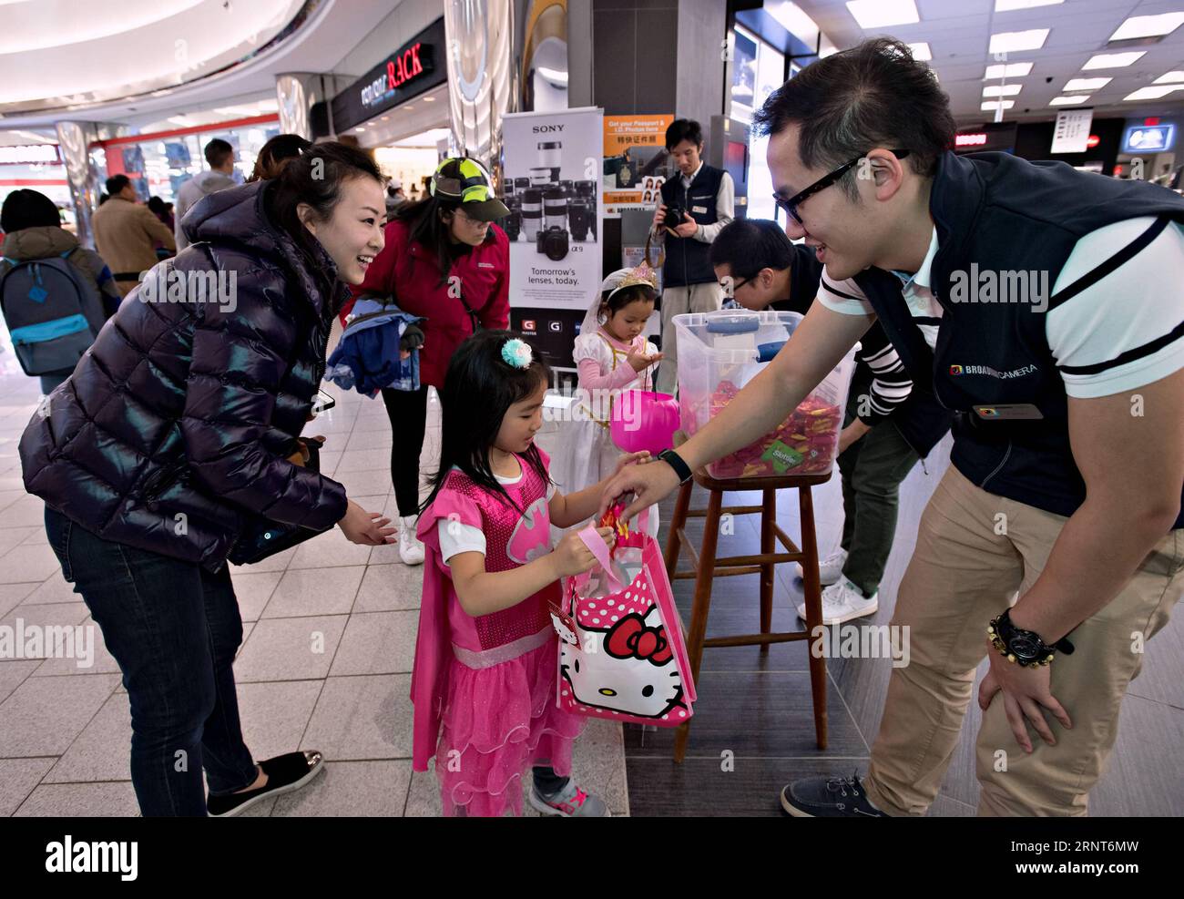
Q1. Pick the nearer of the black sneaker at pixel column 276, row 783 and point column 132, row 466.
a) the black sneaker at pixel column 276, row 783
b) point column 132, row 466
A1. b

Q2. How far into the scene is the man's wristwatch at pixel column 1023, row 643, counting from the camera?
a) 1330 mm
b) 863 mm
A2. b

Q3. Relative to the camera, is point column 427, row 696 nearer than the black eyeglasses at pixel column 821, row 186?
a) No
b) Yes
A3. a

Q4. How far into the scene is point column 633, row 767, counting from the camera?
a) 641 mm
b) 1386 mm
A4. b

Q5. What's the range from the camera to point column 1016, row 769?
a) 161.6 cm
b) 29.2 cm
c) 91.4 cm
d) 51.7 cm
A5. c

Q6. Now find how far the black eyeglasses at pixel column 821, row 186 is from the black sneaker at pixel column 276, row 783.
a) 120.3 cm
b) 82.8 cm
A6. a

